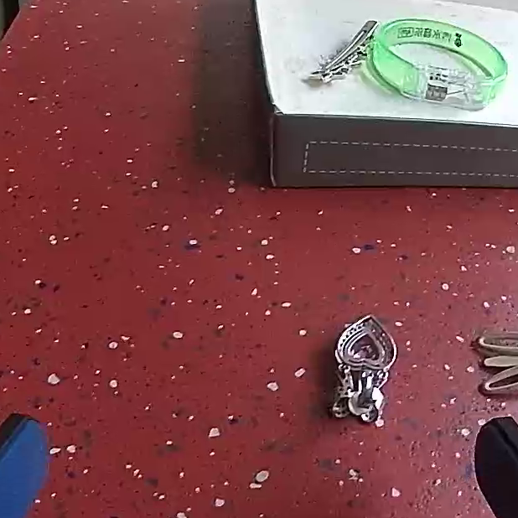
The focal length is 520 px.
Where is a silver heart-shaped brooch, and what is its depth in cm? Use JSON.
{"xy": [365, 365], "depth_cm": 15.0}
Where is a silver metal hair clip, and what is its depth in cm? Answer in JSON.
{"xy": [339, 55], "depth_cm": 25.1}
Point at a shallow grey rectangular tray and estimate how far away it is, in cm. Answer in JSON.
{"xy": [507, 164], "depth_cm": 19.4}
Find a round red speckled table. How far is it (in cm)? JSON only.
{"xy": [130, 286], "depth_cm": 17.6}
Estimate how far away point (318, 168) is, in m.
0.19
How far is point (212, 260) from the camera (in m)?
0.18
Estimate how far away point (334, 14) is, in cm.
30.0
